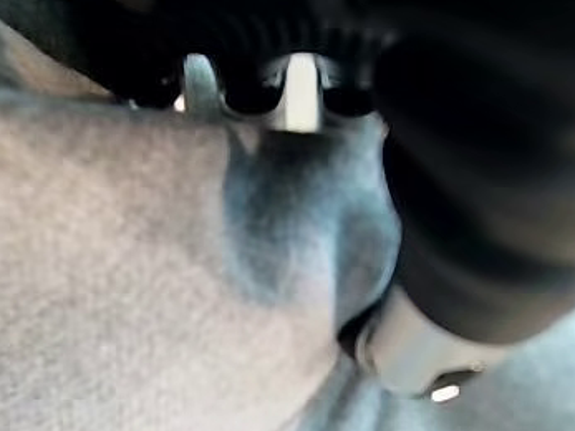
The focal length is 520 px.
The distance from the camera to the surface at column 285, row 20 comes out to 7.6 cm.
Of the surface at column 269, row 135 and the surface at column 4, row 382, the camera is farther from the surface at column 269, row 135.
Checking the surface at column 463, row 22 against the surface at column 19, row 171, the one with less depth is the surface at column 463, row 22.
